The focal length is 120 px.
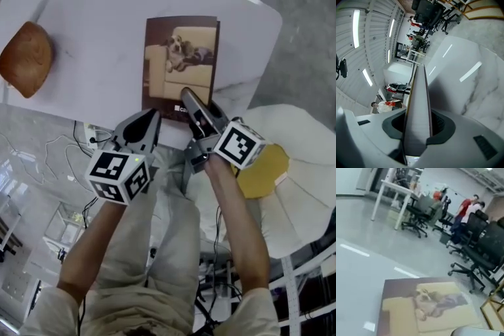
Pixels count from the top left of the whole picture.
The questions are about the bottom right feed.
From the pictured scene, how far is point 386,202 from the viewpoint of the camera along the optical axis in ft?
15.497

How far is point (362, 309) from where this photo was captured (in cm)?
20.9

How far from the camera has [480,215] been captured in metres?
2.661

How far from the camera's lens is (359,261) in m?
0.342

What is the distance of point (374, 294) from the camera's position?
0.847 feet

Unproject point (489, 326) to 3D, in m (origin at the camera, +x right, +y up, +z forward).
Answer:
(0.687, -0.685, 0.912)

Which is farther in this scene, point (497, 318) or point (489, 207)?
point (489, 207)

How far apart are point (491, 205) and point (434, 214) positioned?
10.554 ft

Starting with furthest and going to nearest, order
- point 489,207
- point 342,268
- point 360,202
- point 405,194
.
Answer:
point 489,207 > point 360,202 > point 405,194 > point 342,268

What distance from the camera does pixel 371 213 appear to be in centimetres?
278.2

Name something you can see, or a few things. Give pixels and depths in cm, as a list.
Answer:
- book [417, 318]: 16.5 cm

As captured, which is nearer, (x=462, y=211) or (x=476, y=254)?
(x=476, y=254)

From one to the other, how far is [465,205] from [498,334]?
3.897 metres

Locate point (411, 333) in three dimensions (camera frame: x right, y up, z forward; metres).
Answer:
(-0.014, -0.109, 0.140)

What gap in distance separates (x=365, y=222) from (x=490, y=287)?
2.438m

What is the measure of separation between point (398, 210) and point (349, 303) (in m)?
3.002

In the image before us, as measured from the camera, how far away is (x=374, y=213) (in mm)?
2257

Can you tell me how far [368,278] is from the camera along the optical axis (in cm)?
29.6
